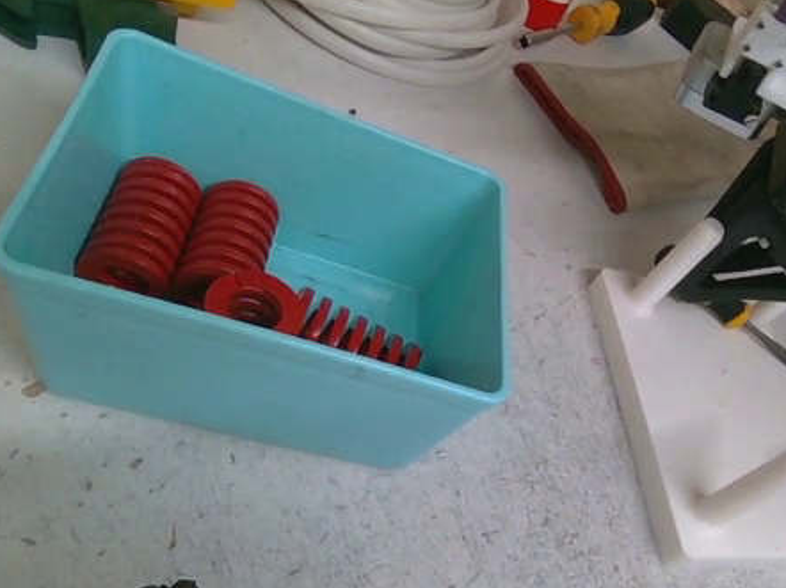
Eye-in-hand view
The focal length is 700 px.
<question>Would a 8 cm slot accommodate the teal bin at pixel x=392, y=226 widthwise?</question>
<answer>No.</answer>
